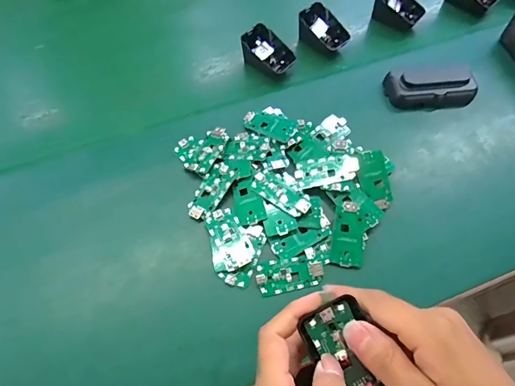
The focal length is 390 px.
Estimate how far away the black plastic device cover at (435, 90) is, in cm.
47.7
